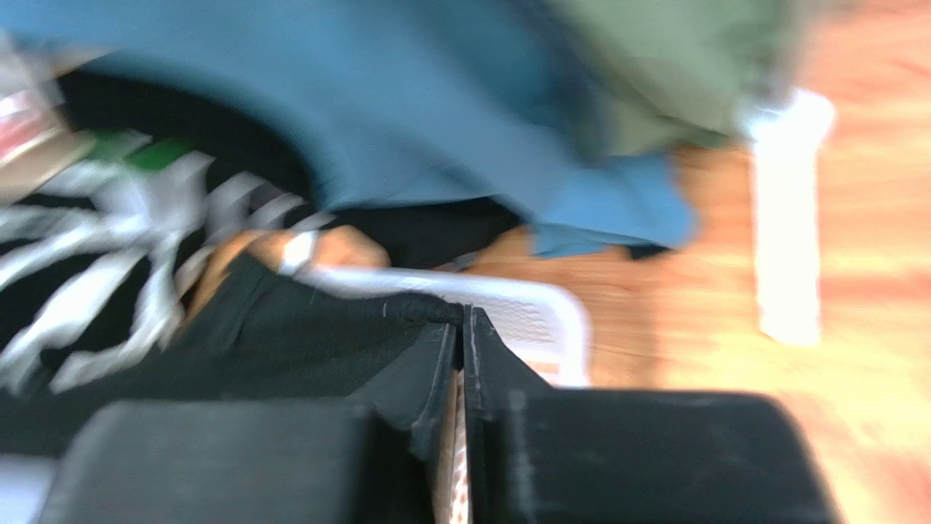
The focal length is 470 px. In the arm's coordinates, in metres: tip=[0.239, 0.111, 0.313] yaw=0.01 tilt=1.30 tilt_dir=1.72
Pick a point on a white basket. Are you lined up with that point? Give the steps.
White basket: pixel (538, 315)
Spot straight below the gripper: (613, 399)
Offset right in the image ~ -0.039 m
Offset up in the image ~ 0.060 m
Image right, in the arm's axes = (cos(yaw), sin(yaw)) = (cos(0.01), sin(0.01)) = (1.000, 0.010)
Image up, in the arm's axes = (-sin(yaw), cos(yaw)) = (-0.010, 1.000)
Move = offset right * image right + offset up * image up = -0.039 * (1.000, 0.010) + 0.060 * (-0.010, 1.000) = (-0.040, 0.060) m
New position = tip + move = (0.239, 0.111) + (-0.040, 0.060) = (0.199, 0.171) m
Length of the move = sqrt((-0.040)**2 + 0.060**2) = 0.072 m
Lined up (within 0.02 m)? 0.072 >= 0.02, so no
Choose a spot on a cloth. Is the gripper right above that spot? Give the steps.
Cloth: pixel (405, 133)
Spot straight below the gripper: (613, 399)
Offset right in the image ~ -0.062 m
Offset up in the image ~ 0.130 m
Image right, in the arm's axes = (cos(yaw), sin(yaw)) = (cos(0.01), sin(0.01)) = (1.000, 0.010)
Image up, in the arm's axes = (-sin(yaw), cos(yaw)) = (-0.010, 1.000)
Move = offset right * image right + offset up * image up = -0.062 * (1.000, 0.010) + 0.130 * (-0.010, 1.000) = (-0.063, 0.129) m
New position = tip + move = (0.239, 0.111) + (-0.063, 0.129) = (0.176, 0.240) m
Length of the move = sqrt((-0.063)**2 + 0.129**2) = 0.144 m
Lined up (within 0.02 m)? 0.144 >= 0.02, so no
